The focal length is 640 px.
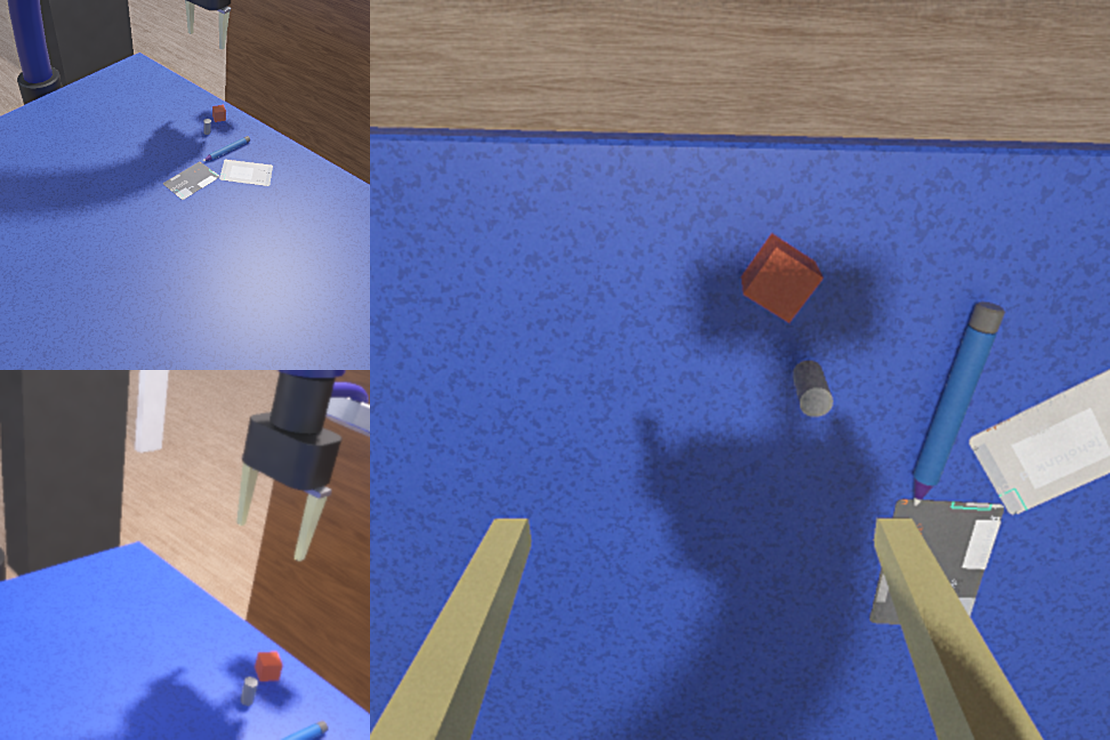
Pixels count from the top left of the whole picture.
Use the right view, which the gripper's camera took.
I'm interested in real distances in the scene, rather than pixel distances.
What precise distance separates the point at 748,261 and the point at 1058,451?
17.6 centimetres

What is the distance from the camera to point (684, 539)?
0.335 m

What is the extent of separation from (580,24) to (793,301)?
86.2 cm

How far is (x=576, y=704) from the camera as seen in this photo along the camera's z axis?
0.391 m

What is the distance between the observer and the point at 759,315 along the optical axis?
0.921 feet

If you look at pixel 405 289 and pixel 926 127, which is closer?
pixel 405 289

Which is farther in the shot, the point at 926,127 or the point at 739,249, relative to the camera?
the point at 926,127

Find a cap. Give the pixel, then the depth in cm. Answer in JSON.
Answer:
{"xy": [812, 389], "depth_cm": 26.7}

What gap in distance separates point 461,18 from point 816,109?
0.546 meters

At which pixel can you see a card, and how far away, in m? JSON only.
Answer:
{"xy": [1081, 434], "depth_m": 0.313}

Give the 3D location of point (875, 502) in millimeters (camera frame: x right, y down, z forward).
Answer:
(67, 66, 328)

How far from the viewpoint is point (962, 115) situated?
100.6cm

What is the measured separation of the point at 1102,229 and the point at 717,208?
15.6cm

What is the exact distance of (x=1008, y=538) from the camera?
0.341 metres

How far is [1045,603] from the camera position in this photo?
36.2 centimetres

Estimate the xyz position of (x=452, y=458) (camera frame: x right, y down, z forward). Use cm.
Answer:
(-14.3, 4.4, 30.8)

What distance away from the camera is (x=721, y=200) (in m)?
0.258

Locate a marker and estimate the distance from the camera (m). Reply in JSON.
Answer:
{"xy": [957, 396], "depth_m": 0.289}

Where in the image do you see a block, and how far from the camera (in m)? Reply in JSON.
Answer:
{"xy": [780, 278], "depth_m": 0.250}

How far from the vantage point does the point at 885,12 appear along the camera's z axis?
3.076ft
